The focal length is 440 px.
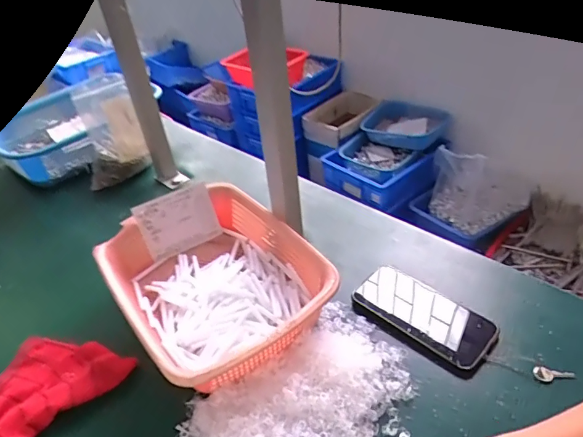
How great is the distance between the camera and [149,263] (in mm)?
630

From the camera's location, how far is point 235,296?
554 millimetres

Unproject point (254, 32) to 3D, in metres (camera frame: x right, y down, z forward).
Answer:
(-0.037, -0.184, 0.439)

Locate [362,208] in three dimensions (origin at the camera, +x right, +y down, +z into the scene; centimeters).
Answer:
(11.1, -1.5, 69.3)

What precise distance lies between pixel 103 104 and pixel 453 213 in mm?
1112

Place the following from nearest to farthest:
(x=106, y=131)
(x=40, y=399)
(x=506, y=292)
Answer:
(x=40, y=399), (x=506, y=292), (x=106, y=131)

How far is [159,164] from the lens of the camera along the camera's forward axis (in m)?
0.797

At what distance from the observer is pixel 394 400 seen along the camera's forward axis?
1.481 ft

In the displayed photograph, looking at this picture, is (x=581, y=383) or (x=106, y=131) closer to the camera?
(x=581, y=383)

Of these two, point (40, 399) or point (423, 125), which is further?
point (423, 125)

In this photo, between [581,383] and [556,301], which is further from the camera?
[556,301]

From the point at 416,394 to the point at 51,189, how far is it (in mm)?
715

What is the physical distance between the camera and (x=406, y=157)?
4.983 feet

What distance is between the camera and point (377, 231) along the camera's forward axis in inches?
25.76

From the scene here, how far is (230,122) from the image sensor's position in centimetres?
181.5

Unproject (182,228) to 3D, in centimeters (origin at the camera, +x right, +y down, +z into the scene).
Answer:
(-15.9, 1.5, 64.8)

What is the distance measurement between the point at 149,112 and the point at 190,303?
35.4cm

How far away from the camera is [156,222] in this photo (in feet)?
2.051

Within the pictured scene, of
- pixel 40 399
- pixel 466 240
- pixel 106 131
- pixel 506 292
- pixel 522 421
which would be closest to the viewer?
pixel 522 421

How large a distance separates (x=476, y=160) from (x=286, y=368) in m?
1.105

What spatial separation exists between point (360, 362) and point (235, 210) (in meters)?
0.287

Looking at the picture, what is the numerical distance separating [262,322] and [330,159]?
1039 millimetres

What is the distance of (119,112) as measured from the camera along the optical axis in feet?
2.531
